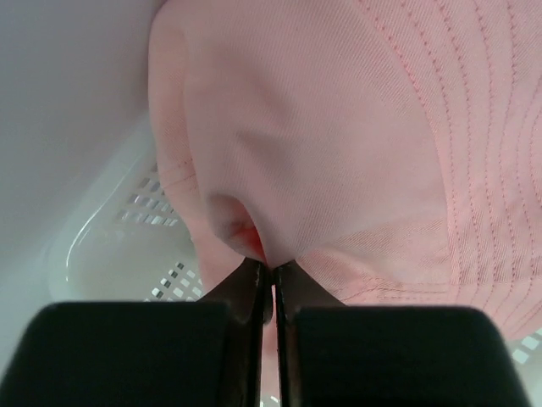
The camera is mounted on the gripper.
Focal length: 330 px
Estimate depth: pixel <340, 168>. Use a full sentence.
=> The distance between the lens and pixel <340, 168> is 4.6 inches.
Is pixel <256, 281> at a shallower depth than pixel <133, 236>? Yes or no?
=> Yes
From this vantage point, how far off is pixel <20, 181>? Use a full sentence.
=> The distance from the camera to pixel <20, 181> is 4.6 inches.
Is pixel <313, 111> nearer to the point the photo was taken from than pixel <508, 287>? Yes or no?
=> Yes
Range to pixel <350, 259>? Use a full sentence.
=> In this image, the depth of pixel <350, 259> is roughly 5.3 inches.
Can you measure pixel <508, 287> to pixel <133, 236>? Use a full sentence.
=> A string stretched from pixel <508, 287> to pixel <133, 236> would measure 7.9 inches.
